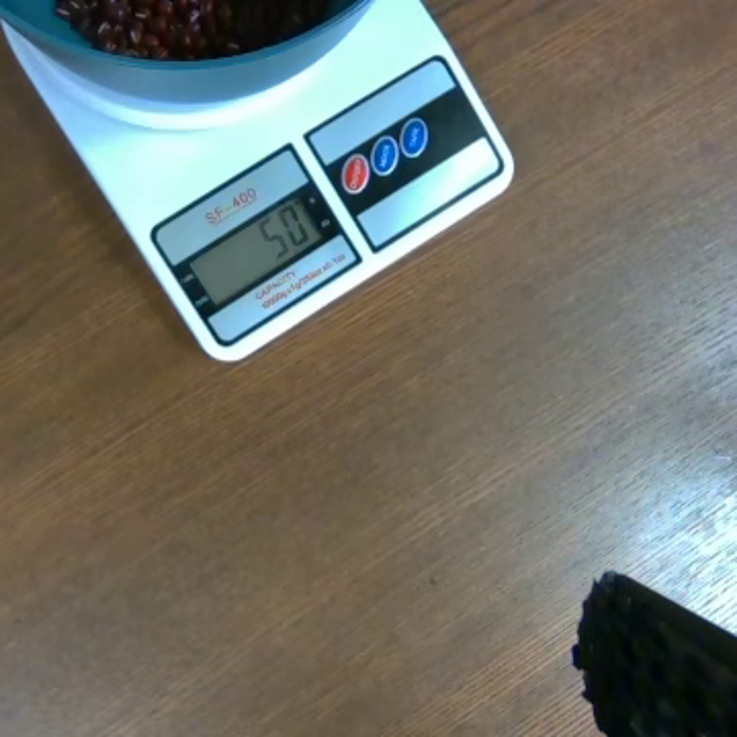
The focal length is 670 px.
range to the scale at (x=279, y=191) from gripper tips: 203 mm.
